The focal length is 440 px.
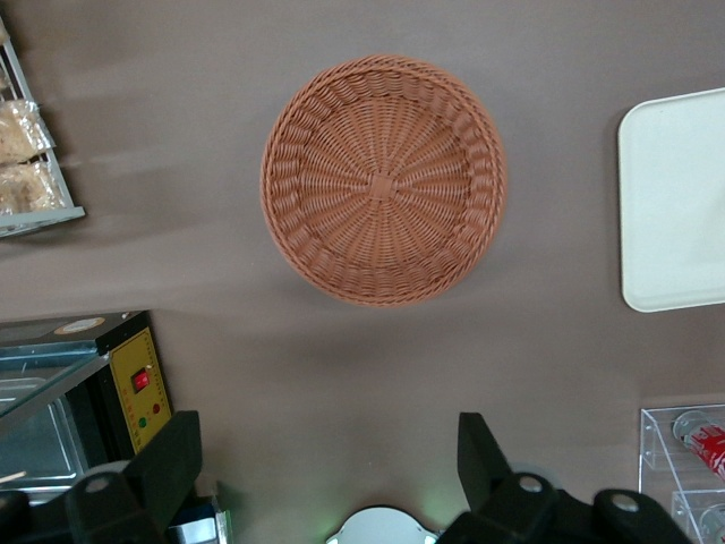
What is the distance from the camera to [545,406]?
2.079ft

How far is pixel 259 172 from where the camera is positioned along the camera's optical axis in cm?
58.3

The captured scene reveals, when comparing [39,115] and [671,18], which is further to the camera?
[39,115]

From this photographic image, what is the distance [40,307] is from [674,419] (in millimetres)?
945

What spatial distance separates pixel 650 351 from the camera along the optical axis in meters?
0.601

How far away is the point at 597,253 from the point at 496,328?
163 mm

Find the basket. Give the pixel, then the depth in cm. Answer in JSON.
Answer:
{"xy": [298, 243], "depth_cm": 56.8}

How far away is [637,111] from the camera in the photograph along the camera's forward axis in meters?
0.526

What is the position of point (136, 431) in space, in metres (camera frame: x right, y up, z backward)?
(-0.310, -0.207, -0.590)

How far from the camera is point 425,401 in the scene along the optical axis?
0.647 m

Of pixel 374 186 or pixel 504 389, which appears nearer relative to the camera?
pixel 374 186

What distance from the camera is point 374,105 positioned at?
0.539m

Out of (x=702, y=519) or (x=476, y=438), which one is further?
(x=702, y=519)

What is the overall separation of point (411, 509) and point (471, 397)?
8.71 inches

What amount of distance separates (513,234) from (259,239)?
13.43 inches

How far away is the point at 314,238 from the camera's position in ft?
1.919

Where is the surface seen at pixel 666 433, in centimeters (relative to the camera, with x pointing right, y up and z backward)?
(43.3, -22.4, -62.8)

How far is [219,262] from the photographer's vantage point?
2.031ft
